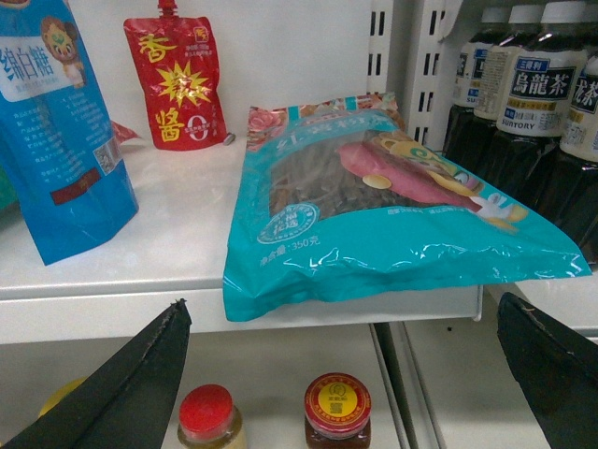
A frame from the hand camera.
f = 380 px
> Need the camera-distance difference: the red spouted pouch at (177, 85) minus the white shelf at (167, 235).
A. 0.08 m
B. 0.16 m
B
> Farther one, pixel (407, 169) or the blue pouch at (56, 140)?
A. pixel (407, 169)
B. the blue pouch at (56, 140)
A
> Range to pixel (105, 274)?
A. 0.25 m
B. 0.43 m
A
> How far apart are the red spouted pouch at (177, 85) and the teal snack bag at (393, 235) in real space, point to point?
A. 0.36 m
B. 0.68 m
A
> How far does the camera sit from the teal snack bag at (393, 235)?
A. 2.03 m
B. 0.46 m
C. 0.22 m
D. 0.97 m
C
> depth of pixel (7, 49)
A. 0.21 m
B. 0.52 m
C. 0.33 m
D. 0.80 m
A
